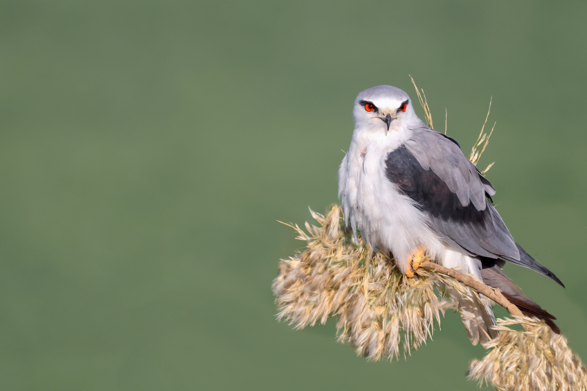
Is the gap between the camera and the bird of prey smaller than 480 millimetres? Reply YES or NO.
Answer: NO
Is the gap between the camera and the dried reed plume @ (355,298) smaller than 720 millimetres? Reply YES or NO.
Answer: YES
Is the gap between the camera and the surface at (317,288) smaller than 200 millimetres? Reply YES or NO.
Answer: NO
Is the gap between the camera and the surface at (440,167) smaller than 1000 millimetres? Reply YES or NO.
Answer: YES
